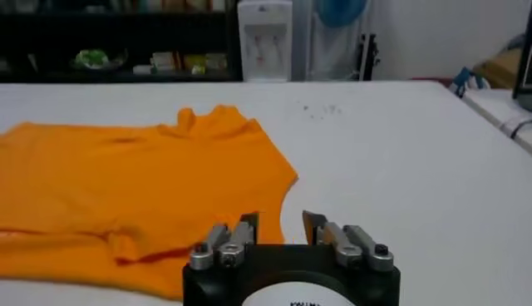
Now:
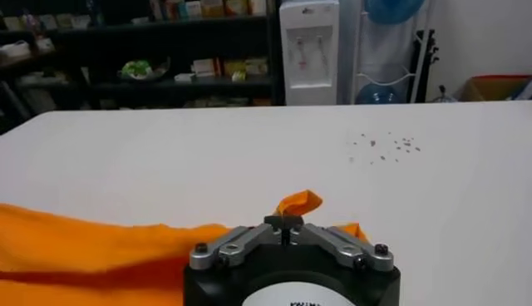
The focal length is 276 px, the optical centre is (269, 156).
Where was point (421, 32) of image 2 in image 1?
[364, 35]
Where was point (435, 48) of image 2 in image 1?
[376, 51]
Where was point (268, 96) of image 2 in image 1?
hidden
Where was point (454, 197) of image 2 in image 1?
[362, 142]
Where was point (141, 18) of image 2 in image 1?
[97, 6]
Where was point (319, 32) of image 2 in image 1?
[274, 30]
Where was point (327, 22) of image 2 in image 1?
[282, 20]
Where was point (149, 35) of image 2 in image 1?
[105, 25]
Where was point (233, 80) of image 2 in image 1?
[193, 73]
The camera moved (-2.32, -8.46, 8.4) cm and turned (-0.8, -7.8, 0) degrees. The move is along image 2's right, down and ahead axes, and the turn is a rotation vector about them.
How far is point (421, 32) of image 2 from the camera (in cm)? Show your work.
Same point in image 1: (364, 35)
Lens distortion: small
Without the rotation = (364, 35) rotated by (0.8, 7.8, 0) degrees = (409, 23)
Disparity in x = 409 - 421 = -12 px
Pixels from centre = 409 - 269 = 140 px
Depth = (focal length * move right - pixels from centre * move ahead) / disparity = (276 * (-2.32) - 140 * 8.4) / (-12) = (-640.32 - 1176) / (-12) = -1816.32 / (-12) = 151.4 cm
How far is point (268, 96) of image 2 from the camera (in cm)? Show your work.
Same point in image 1: hidden, so can't triangulate
Estimated depth ≈ 199.4 cm
